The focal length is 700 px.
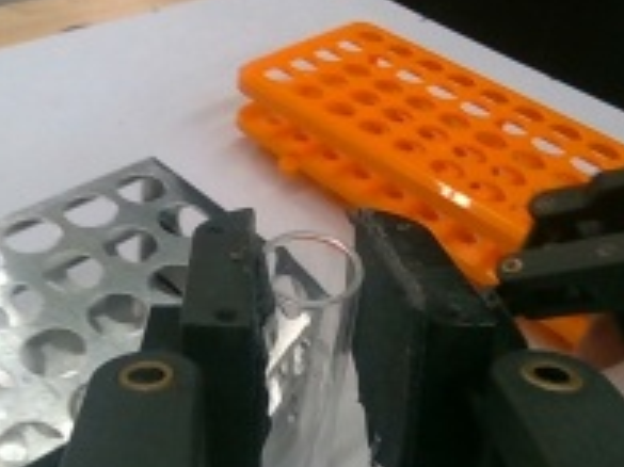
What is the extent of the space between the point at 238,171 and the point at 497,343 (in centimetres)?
32.5

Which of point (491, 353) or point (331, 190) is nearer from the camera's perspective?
point (491, 353)

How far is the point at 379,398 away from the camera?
0.096 metres

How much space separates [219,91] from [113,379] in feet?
1.335

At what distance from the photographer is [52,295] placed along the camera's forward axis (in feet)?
0.670

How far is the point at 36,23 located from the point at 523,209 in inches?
15.41

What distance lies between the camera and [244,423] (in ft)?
0.271

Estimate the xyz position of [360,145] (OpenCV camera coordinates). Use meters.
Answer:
(0.023, -0.044, 0.357)

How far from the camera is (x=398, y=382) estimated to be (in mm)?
88

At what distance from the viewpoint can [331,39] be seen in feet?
1.444

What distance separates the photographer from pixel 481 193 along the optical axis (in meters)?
0.345

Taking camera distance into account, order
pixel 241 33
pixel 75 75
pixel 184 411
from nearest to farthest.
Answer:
pixel 184 411 → pixel 75 75 → pixel 241 33

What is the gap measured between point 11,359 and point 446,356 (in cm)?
14.4

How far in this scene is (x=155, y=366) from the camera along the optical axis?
7.4cm

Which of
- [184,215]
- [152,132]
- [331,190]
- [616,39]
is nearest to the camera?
[184,215]

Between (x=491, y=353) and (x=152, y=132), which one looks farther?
(x=152, y=132)

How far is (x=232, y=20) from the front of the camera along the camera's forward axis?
1.789ft

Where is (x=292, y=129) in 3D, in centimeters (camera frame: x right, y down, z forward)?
(-1.2, -5.9, 40.0)

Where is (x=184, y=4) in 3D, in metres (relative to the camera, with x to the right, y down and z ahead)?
(-0.104, -0.183, 0.552)

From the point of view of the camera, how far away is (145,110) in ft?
1.405

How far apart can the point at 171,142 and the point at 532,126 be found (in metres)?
0.204

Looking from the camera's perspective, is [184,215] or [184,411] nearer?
[184,411]

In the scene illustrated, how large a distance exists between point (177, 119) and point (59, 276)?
231 millimetres
